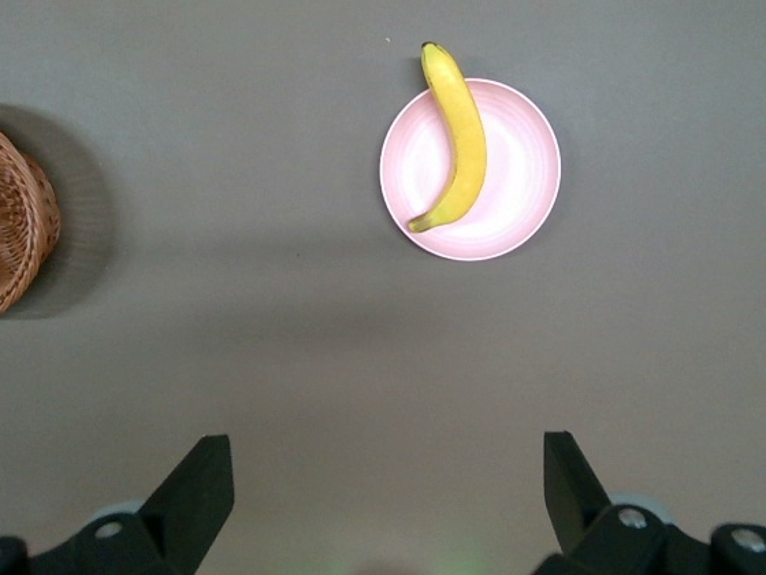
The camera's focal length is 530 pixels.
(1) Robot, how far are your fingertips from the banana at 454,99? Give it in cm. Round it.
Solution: 42
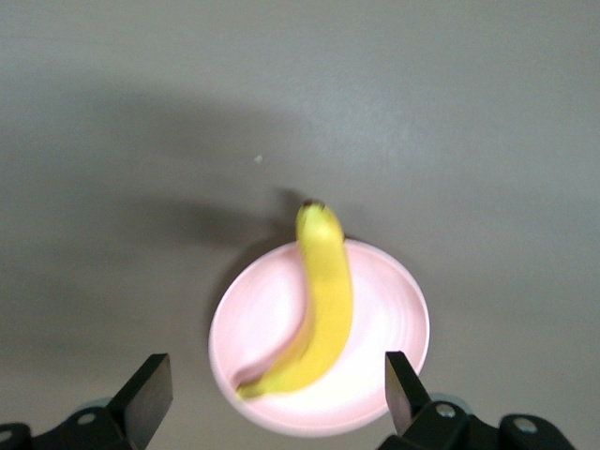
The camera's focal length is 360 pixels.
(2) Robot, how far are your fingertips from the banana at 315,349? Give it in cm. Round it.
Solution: 14
